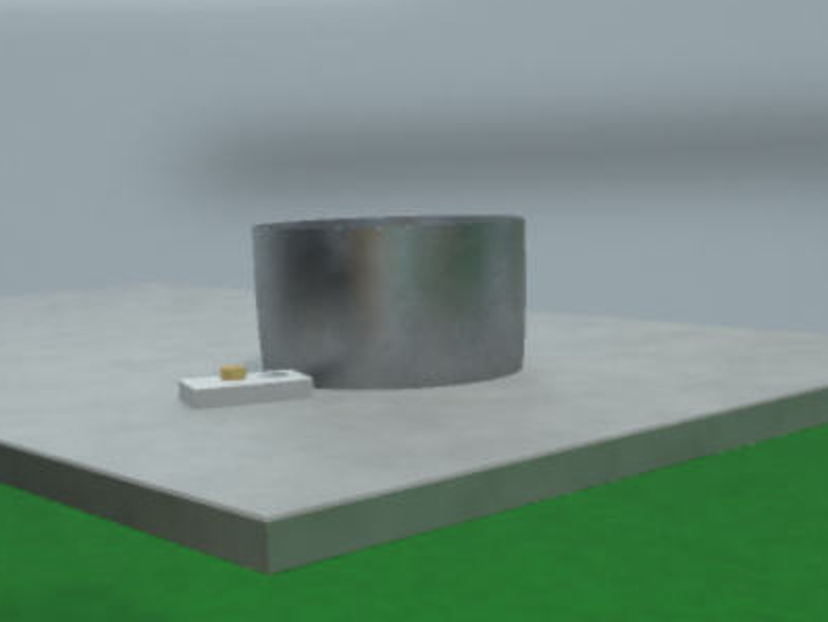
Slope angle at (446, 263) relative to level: 89°
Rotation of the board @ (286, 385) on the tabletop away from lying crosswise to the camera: 23°
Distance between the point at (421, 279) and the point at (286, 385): 0.133 m
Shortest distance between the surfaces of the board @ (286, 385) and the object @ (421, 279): 0.008 m
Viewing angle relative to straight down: 84°
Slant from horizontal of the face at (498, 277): 89°
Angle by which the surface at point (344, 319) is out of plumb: 3°
